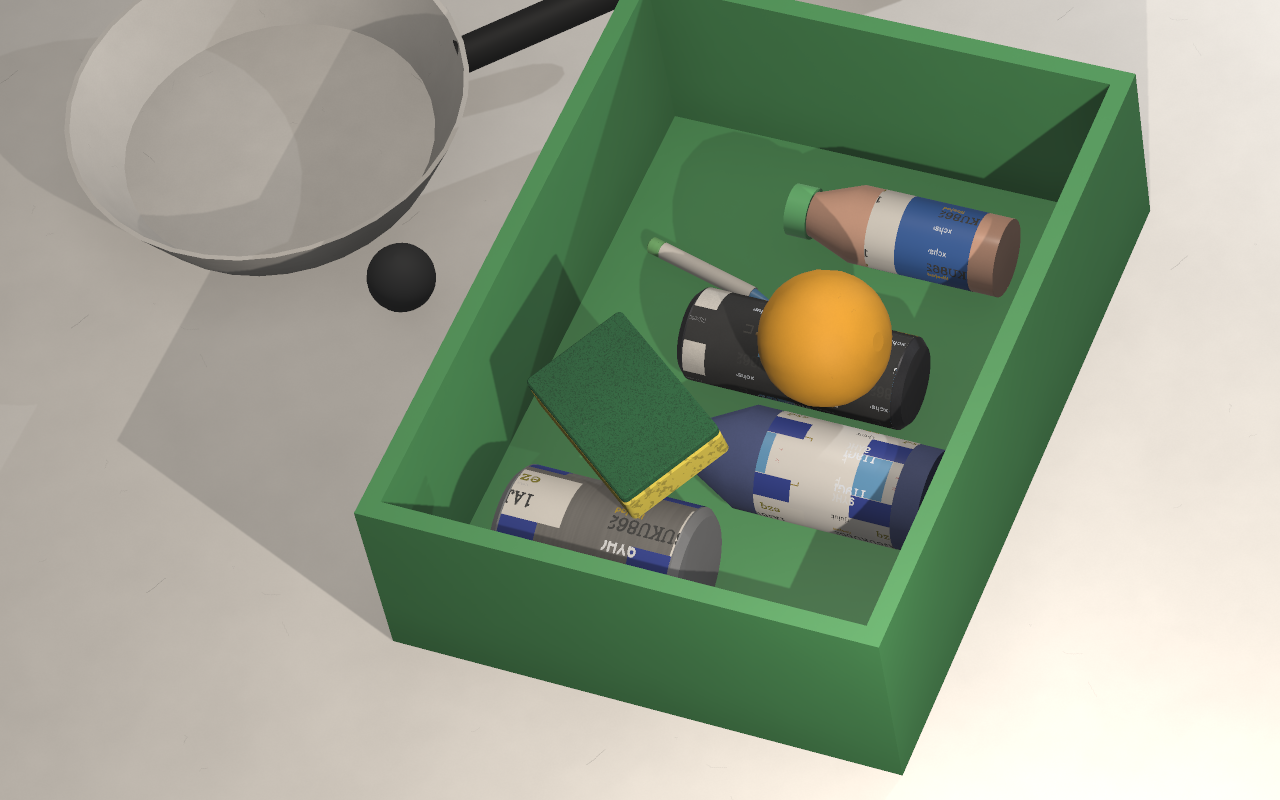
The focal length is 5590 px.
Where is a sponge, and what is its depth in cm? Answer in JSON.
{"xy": [627, 415], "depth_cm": 300.3}
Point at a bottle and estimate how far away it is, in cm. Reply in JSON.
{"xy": [908, 235], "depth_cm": 313.4}
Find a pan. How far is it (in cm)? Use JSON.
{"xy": [279, 119], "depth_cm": 330.5}
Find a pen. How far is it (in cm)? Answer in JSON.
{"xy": [701, 269], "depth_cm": 318.1}
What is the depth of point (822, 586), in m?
3.047
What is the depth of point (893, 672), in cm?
291.0
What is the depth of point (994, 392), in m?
2.966
